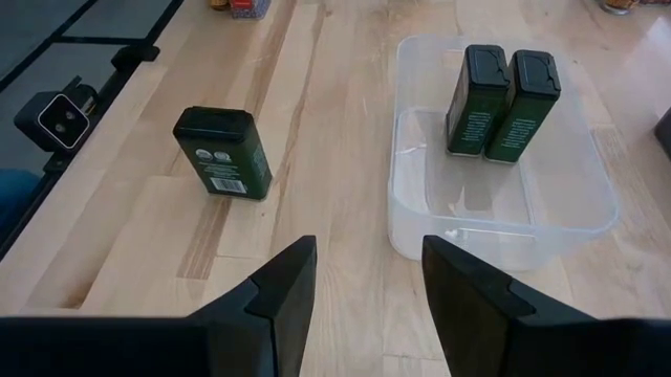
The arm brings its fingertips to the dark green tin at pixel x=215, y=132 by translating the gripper 10 cm to the left, 1 cm up and 15 cm forward.
